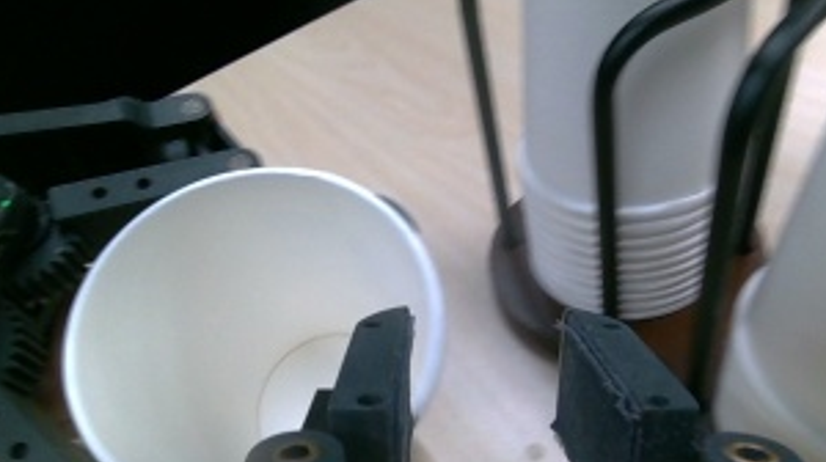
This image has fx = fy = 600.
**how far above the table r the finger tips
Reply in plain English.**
To bring its tips level with the table, the hand must descend 10.2 cm.

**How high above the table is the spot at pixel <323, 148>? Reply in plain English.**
Measured up from the table, the spot at pixel <323, 148> is at 0.0 cm.

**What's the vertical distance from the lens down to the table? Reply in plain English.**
The camera is 19.3 cm above the table.

